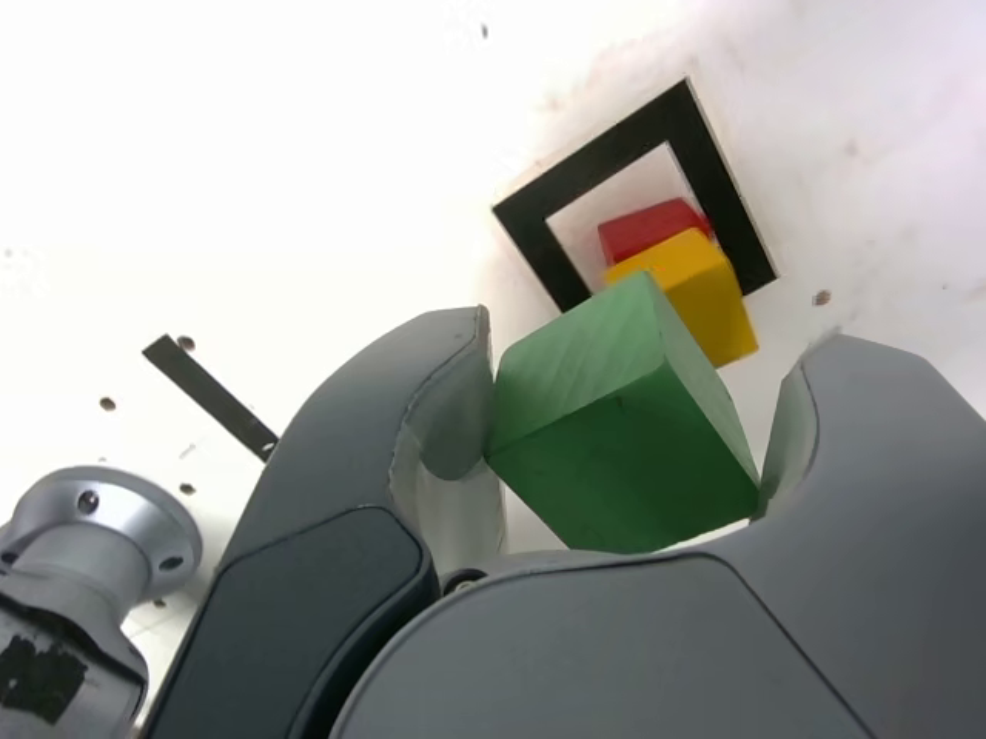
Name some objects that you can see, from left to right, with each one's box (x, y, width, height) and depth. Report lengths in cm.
- red cube: [598, 199, 115, 67]; 25.5 cm
- yellow cube: [605, 229, 153, 137]; 20.6 cm

